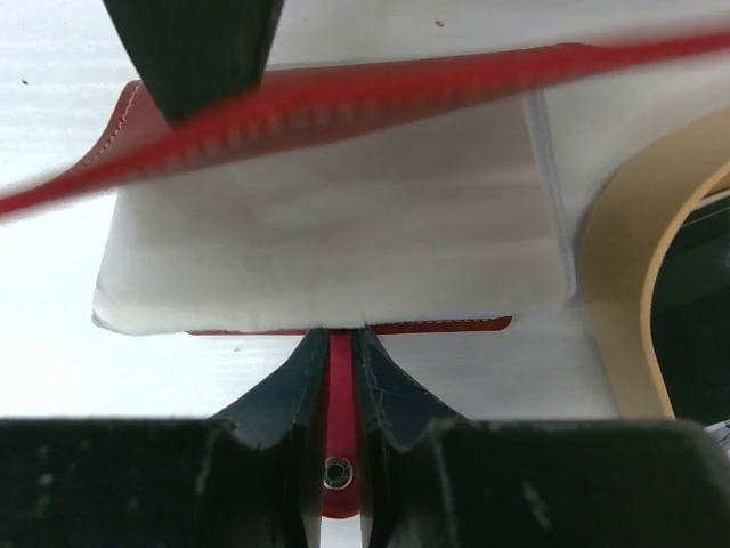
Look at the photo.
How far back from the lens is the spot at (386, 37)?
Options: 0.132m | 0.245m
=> 0.132m
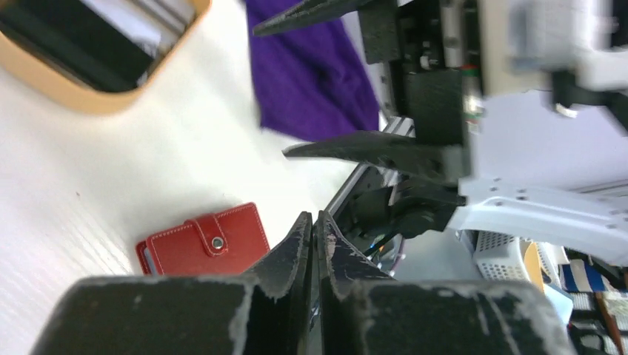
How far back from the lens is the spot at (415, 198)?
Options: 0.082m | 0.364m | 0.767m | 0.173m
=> 0.364m
